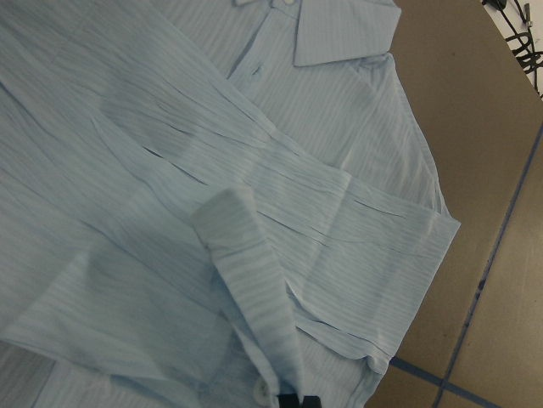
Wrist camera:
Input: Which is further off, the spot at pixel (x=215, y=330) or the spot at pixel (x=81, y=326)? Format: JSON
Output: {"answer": "spot at pixel (x=215, y=330)"}
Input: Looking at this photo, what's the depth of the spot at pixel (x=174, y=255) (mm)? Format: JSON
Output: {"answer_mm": 271}
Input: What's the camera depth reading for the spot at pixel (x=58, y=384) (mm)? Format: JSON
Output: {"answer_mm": 245}
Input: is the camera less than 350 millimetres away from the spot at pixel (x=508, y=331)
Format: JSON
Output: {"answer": false}
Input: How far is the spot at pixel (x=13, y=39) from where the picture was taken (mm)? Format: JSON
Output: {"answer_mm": 217}
